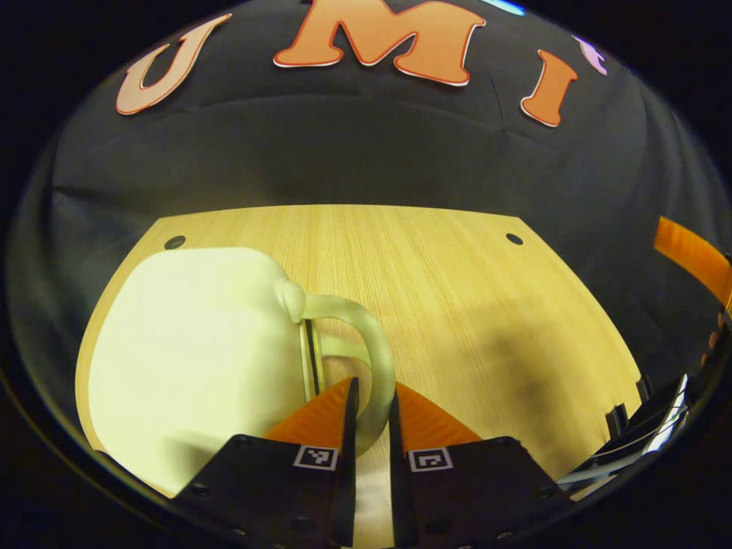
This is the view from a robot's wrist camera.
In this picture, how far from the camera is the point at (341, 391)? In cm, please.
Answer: 12.5 cm
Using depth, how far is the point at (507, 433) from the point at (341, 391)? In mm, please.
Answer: 220 mm
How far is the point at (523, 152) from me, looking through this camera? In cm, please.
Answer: 45.3 cm
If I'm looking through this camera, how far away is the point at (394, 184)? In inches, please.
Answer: 20.6 in
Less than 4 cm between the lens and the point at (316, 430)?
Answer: no
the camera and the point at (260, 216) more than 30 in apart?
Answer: no
